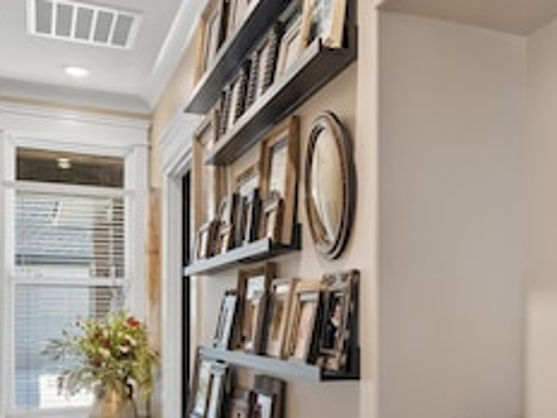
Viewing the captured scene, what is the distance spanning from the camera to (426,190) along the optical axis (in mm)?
1957

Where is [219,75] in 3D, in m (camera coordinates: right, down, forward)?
(-0.23, -0.55, 3.40)

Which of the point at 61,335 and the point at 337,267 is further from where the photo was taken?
the point at 61,335

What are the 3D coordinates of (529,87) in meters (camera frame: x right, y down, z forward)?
(0.68, -0.33, 2.03)

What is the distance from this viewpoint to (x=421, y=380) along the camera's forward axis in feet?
6.22

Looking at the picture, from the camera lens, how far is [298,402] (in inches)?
101

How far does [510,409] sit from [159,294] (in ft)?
12.9

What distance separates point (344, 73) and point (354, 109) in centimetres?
14

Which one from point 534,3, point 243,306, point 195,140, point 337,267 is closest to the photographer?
point 534,3

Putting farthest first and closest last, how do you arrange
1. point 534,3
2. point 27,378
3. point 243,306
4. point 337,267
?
point 27,378 → point 243,306 → point 337,267 → point 534,3

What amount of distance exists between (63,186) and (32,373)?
1.37m

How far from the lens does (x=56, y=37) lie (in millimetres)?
4857

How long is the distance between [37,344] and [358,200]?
4.32m

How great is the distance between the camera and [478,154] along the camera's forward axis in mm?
1993

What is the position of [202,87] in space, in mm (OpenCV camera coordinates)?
(-314, -530, 3608)

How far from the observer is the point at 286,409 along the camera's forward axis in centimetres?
267

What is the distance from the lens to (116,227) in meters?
6.04

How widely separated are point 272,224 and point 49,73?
340cm

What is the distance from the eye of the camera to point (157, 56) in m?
5.07

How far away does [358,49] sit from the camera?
6.85 feet

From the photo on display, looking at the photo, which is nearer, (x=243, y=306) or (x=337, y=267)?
(x=337, y=267)

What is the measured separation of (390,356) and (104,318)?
4347 mm

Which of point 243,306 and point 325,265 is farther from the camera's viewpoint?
point 243,306
